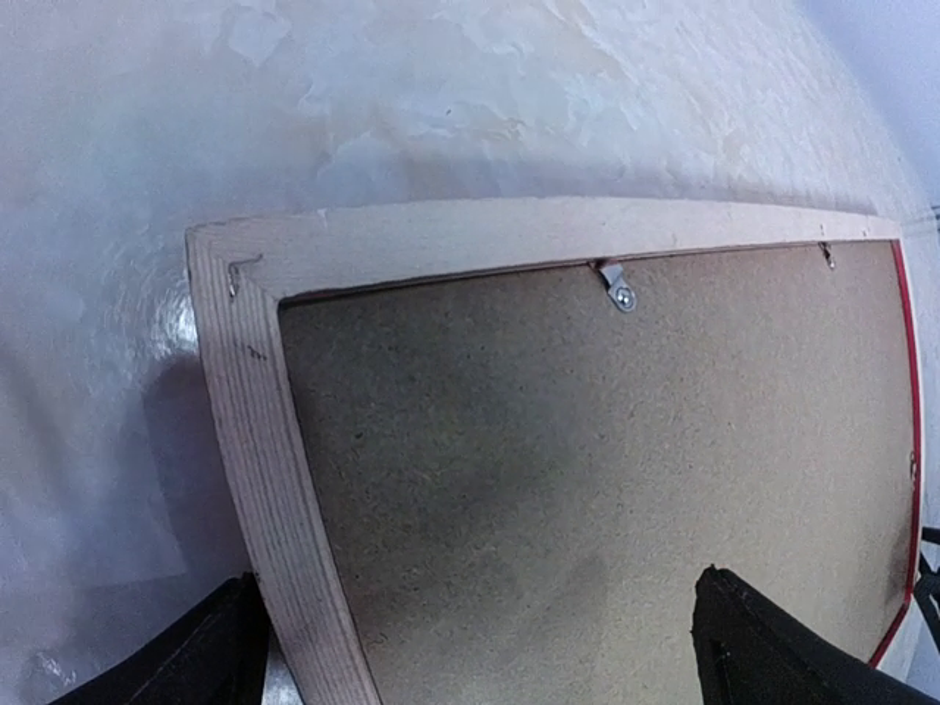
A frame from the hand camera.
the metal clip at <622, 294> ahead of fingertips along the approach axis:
8.2 centimeters.
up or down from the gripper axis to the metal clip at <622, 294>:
Up.
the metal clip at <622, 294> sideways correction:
Right: 4.5 centimeters.
